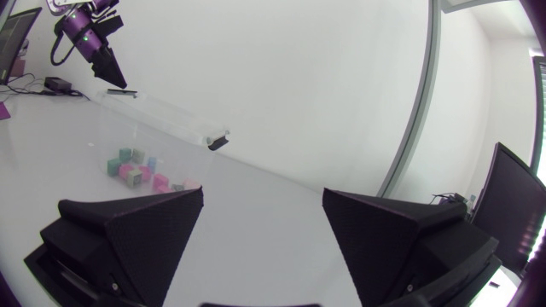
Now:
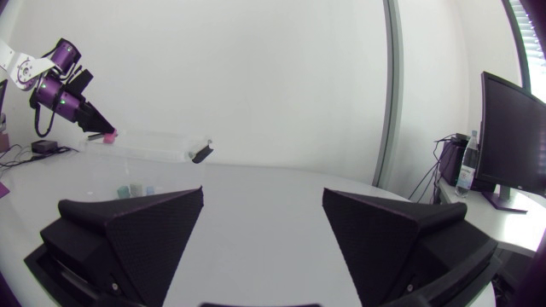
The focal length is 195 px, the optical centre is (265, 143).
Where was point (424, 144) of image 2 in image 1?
[422, 194]
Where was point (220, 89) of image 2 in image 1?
[246, 82]
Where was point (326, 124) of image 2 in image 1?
[337, 146]
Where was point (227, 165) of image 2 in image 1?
[231, 157]
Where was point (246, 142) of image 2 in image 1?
[255, 141]
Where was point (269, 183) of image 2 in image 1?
[267, 187]
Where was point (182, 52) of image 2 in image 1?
[220, 35]
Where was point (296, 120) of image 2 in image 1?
[310, 134]
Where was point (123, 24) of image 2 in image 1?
out of view
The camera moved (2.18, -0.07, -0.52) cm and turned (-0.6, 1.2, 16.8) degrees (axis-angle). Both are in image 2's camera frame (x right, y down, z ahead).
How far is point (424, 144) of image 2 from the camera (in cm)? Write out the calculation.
Match in image 1: (422, 194)
Lens distortion: too large to triangulate
Depth ≈ 92.4 cm
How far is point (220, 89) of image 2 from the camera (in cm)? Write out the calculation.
Match in image 1: (246, 82)
Lens distortion: small
Corrected for the turn = (246, 82) rotated by (0.6, -1.2, -16.8) degrees = (225, 88)
Shift in x = 225 − 220 = 5 px, too small to triangulate
Depth ≈ 74.6 cm
